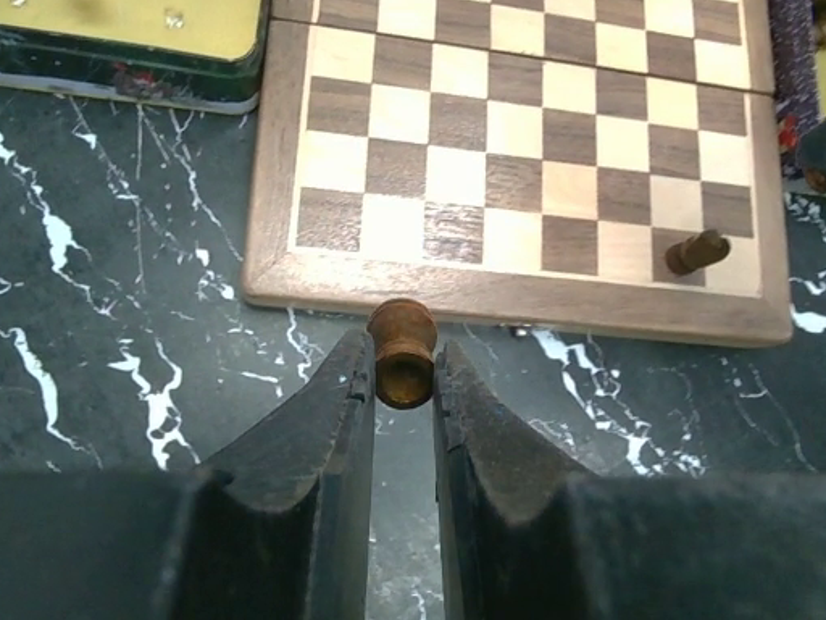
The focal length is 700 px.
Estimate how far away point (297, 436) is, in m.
0.09
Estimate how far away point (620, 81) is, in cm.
38.5
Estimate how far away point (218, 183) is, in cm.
35.6
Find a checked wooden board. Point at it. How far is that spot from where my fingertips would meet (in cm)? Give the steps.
Where the fingertips would meet: at (403, 351), depth ~ 14.9 cm
Checked wooden board: at (515, 131), depth ~ 36.6 cm
Forward = object depth - fingertip depth = 36.6 - 14.9 = 21.7 cm
Right of the fingertips ~ 5.5 cm
Down from the fingertips ~ -8.9 cm
Total distance = sqrt(forward**2 + right**2 + down**2) = sqrt(21.7**2 + 5.5**2 + (-8.9)**2) = 24.1 cm
